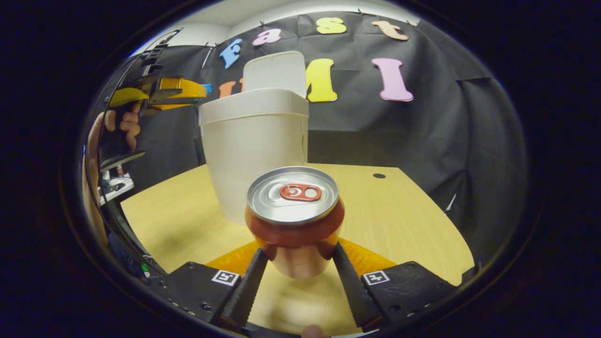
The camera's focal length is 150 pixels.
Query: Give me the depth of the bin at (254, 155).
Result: about 239 millimetres
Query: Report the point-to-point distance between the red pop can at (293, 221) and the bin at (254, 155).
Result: about 193 millimetres
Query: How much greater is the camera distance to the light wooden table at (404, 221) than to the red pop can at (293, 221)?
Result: about 210 millimetres
